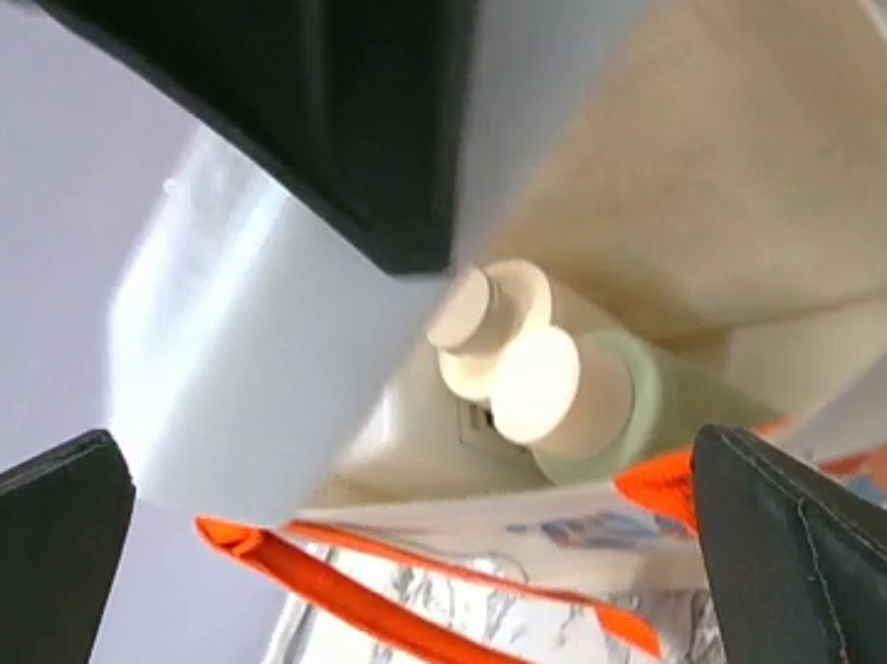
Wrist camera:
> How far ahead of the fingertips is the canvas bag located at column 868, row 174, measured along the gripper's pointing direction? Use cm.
~21.1 cm.
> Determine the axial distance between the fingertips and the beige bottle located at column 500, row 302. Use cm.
~20.0 cm.
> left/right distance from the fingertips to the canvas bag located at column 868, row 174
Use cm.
Right 17.3 cm.
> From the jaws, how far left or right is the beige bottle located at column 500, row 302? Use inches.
Right 1.1 in.
